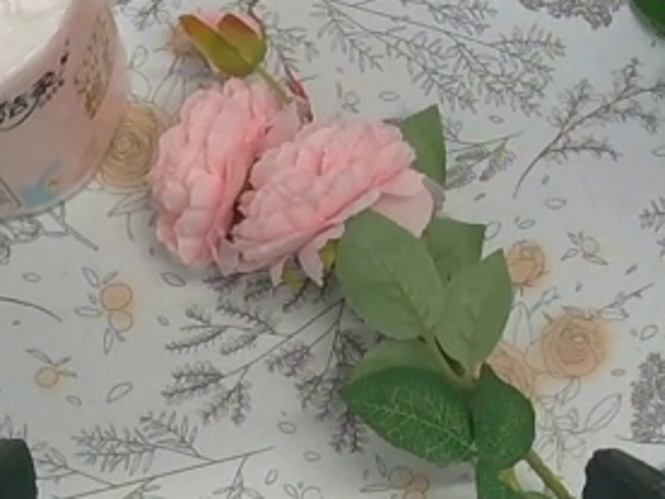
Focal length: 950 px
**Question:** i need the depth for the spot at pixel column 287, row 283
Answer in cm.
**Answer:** 39.3 centimeters

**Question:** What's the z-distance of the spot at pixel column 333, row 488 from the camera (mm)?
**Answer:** 372 millimeters

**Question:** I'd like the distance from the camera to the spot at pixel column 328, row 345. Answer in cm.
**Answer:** 38.7 centimeters

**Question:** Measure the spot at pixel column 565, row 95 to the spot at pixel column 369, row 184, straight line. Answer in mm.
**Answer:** 134 millimeters

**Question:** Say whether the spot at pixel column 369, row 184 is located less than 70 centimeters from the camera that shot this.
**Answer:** yes

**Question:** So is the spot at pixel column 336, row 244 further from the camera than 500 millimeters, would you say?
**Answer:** no

